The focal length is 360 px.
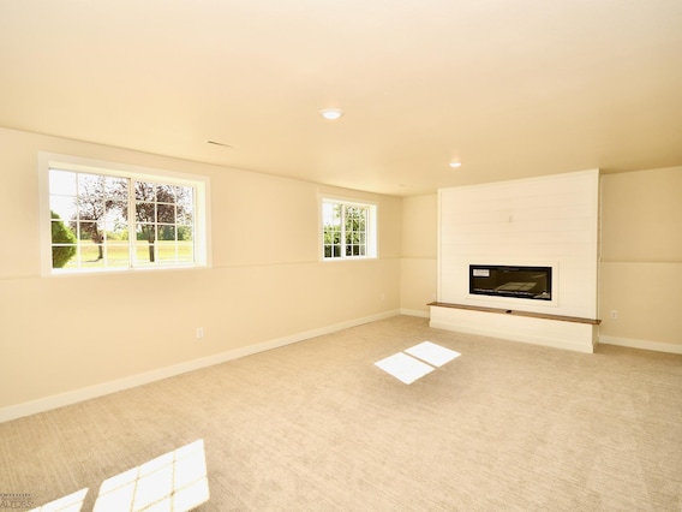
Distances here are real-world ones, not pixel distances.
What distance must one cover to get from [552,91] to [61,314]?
4.27m

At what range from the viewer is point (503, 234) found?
219 inches

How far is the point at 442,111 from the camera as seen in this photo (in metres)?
2.59

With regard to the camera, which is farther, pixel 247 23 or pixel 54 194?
pixel 54 194

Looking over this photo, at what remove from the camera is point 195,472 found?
7.36ft

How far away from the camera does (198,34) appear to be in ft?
5.44

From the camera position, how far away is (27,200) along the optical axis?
3.07m

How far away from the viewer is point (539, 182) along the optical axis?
5.16 m

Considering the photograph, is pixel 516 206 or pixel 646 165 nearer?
pixel 646 165

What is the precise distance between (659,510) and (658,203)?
4.27m

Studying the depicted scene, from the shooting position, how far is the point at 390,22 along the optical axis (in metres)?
1.56

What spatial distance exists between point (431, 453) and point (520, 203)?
166 inches

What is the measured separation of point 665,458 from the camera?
7.55ft

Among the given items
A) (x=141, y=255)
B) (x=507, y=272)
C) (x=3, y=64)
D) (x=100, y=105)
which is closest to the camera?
(x=3, y=64)

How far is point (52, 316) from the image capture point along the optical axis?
3192mm

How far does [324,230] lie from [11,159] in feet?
12.6

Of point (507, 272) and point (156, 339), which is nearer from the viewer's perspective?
point (156, 339)

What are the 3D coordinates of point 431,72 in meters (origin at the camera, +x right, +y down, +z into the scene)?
(0.52, -1.04, 2.02)

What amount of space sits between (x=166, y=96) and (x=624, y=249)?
18.9ft

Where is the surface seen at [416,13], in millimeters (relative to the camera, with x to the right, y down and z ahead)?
(319, -1024, 1508)

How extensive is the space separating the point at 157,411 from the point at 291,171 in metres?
3.06

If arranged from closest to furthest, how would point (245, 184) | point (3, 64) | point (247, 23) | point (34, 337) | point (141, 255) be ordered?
point (247, 23) < point (3, 64) < point (34, 337) < point (141, 255) < point (245, 184)

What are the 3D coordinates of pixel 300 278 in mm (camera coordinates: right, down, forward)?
(-598, 331, 5377)
